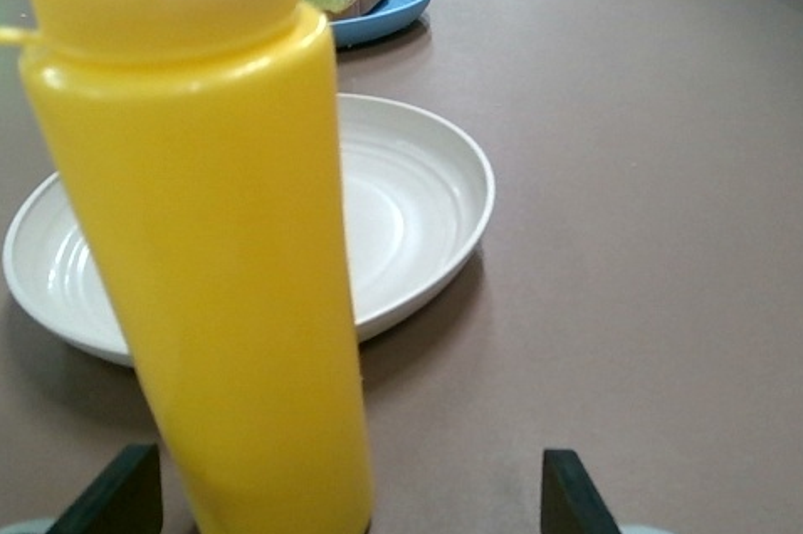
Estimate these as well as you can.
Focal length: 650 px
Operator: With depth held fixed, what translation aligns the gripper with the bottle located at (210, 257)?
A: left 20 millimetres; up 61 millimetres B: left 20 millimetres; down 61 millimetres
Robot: A
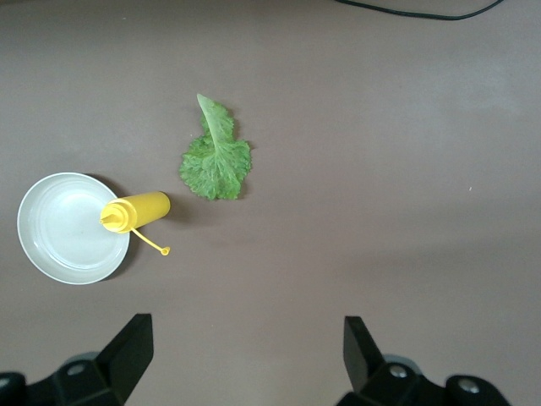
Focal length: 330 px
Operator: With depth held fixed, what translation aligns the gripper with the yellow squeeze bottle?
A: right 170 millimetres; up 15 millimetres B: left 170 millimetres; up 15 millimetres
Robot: B
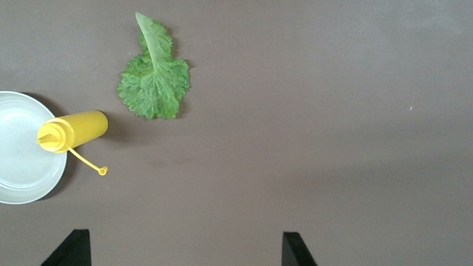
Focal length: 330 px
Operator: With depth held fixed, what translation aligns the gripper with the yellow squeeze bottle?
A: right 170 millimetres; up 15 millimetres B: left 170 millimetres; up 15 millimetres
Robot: B
